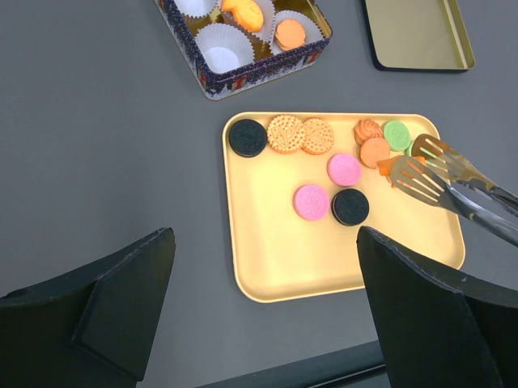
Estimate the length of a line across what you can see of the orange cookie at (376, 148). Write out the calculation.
Real span ≈ 4.3 cm
Opposite edges: (361, 162), (386, 141)
Span in the image = √((386 − 361)² + (162 − 141)²) = 33 px
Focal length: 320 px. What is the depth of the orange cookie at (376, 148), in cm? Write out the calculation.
Distance from the camera = focal length × real span ÷ span in the image = 320 × 4.3 ÷ 33 = 41.7 cm
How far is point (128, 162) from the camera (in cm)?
34.6
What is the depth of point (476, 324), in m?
0.063
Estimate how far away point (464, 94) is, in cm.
49.0
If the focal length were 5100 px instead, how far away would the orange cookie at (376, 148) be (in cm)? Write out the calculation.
Distance from the camera = focal length × real span ÷ span in the image = 5100 × 4.3 ÷ 33 = 664.5 cm
